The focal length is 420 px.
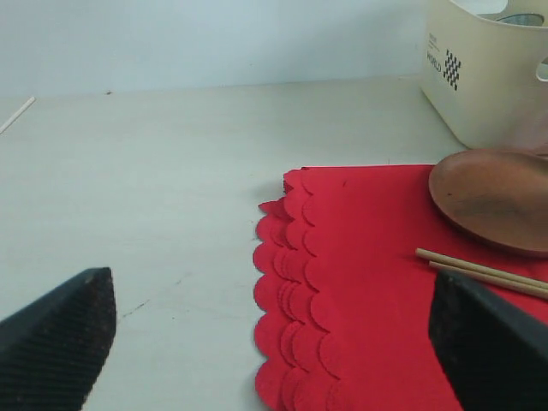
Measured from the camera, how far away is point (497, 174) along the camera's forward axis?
0.383 meters

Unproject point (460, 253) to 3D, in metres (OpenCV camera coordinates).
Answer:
(0.141, 0.051, 0.319)

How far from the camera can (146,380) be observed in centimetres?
25.7

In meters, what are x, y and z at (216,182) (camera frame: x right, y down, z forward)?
(-0.056, -0.004, 0.417)

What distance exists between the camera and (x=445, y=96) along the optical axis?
0.466 meters

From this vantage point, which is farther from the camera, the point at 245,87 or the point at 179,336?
the point at 245,87

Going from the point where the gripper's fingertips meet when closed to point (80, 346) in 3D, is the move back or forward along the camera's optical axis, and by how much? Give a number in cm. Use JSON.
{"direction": "back", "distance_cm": 1.9}

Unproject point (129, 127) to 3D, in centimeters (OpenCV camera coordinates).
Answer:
(-17.6, -7.3, 52.3)

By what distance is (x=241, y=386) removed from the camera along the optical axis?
0.819ft

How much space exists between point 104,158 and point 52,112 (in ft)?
0.537

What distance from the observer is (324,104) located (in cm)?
54.5

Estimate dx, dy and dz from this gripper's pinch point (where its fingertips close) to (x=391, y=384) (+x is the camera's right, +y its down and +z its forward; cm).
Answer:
(6.7, 8.1, 12.4)

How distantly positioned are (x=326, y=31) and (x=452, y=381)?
0.522 metres

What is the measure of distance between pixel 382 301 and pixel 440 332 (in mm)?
181

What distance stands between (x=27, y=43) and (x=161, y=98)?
0.181 meters

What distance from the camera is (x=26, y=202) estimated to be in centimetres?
40.9

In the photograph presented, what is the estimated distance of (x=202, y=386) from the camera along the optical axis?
0.825 feet

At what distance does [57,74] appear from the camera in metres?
0.582

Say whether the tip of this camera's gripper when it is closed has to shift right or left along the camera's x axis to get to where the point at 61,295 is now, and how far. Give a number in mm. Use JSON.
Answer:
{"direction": "left", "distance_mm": 50}

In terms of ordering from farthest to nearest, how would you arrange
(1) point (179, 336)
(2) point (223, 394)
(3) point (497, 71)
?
(3) point (497, 71), (1) point (179, 336), (2) point (223, 394)

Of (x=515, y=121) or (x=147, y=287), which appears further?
(x=515, y=121)

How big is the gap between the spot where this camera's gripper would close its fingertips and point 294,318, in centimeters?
17.3

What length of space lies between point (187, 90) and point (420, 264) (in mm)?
419

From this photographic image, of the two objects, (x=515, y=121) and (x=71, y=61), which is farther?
(x=71, y=61)

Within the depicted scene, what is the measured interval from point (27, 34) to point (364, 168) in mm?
464

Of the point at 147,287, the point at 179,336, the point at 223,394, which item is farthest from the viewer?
the point at 147,287

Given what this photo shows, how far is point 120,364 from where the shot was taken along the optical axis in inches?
10.51
